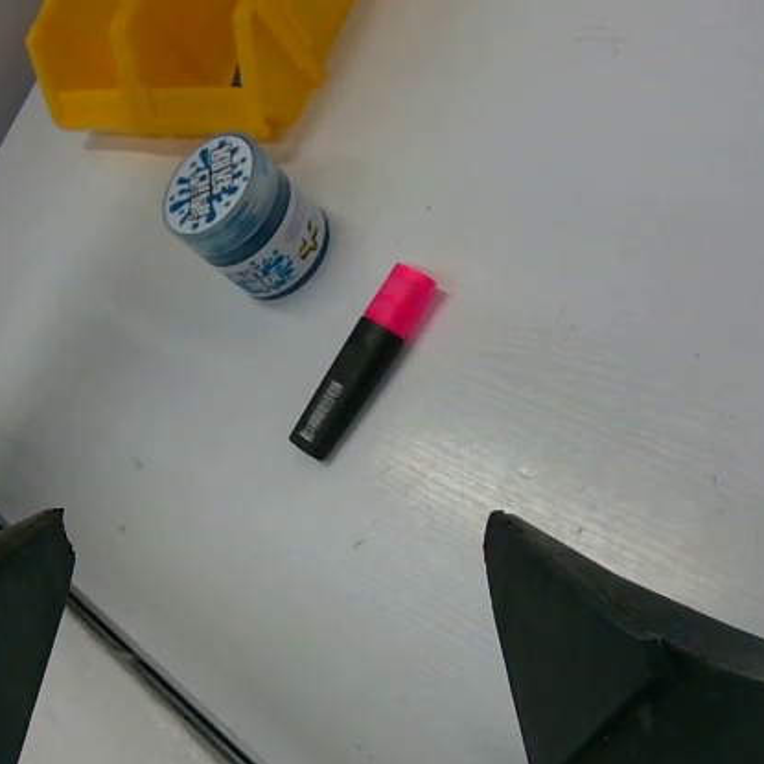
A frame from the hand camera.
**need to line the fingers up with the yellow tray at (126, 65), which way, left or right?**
Left

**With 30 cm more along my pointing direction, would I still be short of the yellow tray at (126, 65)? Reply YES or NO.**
YES

